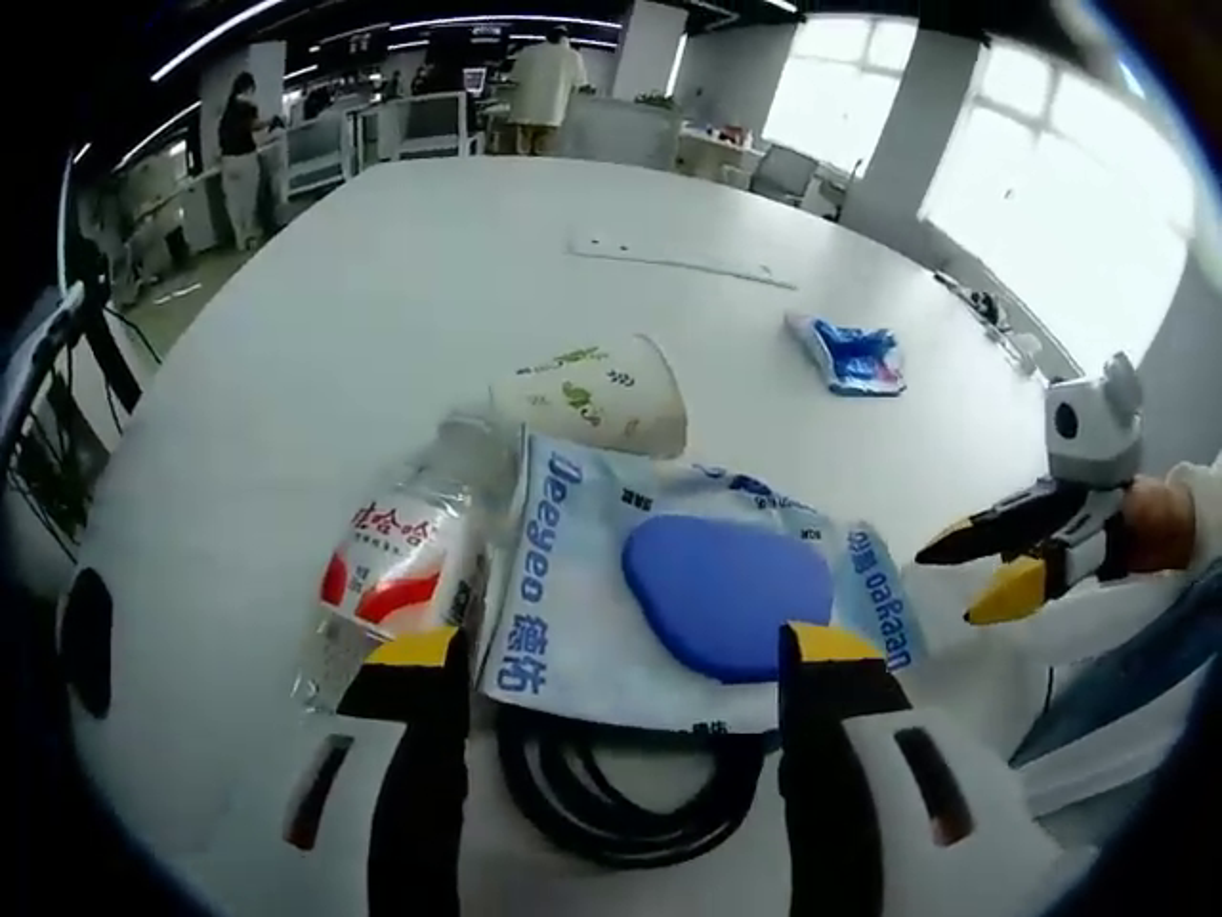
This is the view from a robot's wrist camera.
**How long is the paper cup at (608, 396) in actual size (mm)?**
76 millimetres

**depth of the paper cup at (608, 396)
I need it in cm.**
17.1 centimetres

